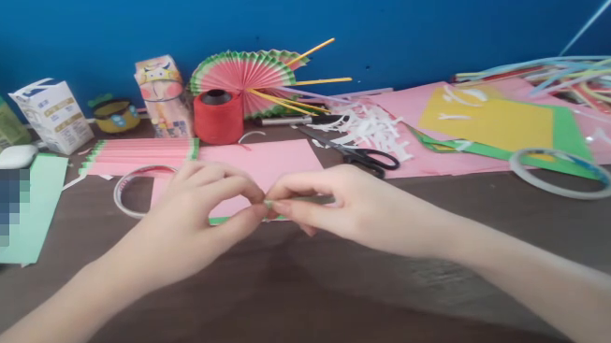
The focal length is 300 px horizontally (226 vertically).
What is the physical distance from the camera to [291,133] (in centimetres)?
45.2

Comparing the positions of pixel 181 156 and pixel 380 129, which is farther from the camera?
pixel 380 129

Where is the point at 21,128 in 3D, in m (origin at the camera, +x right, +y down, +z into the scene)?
(-0.394, -0.067, 0.328)

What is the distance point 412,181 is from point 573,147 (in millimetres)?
232

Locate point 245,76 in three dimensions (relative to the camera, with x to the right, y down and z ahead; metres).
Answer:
(-0.073, -0.163, 0.369)

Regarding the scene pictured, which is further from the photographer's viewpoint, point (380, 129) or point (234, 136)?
point (380, 129)

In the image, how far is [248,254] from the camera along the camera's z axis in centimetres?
30.2

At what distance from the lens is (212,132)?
38.7 centimetres

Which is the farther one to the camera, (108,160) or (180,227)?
(108,160)

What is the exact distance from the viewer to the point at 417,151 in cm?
45.2

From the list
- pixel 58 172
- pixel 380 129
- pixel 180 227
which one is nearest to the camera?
pixel 180 227

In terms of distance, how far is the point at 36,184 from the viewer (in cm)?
30.2

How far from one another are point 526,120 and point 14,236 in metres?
0.673

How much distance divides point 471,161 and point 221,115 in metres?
0.318

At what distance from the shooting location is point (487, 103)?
1.772ft

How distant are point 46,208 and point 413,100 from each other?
560mm

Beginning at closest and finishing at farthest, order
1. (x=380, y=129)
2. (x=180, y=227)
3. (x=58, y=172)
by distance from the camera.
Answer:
(x=180, y=227) < (x=58, y=172) < (x=380, y=129)

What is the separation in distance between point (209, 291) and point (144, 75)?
34.5 cm

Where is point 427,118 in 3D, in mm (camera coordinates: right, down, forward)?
(176, -110, 508)

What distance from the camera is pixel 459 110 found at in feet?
1.719

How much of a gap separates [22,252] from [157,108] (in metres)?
0.263

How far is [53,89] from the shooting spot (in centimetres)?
27.5

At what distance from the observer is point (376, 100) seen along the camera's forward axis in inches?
20.98
